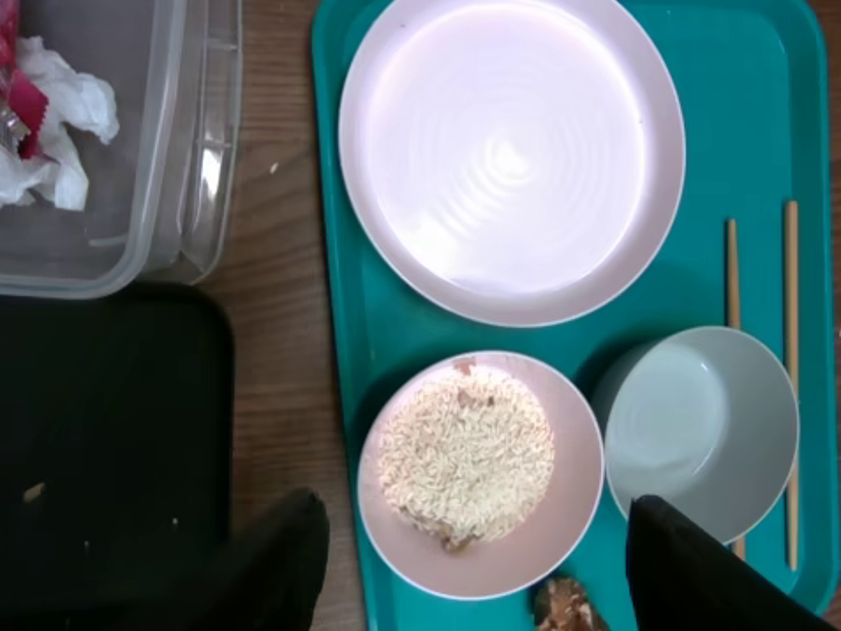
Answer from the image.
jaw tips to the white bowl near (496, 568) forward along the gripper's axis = 13 centimetres
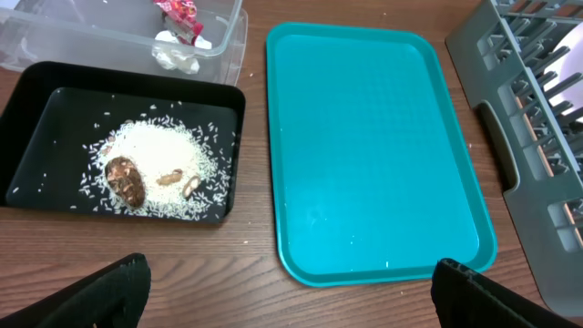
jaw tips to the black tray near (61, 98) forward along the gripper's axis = 32 centimetres
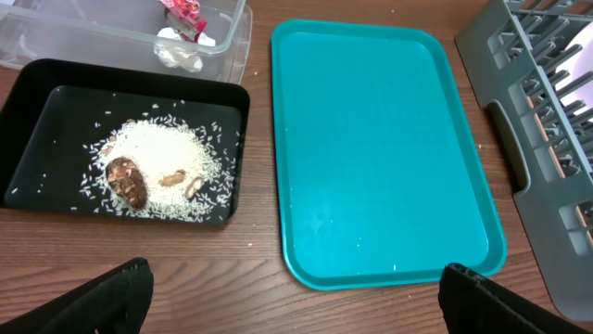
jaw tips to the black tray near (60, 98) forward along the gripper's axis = 31 centimetres
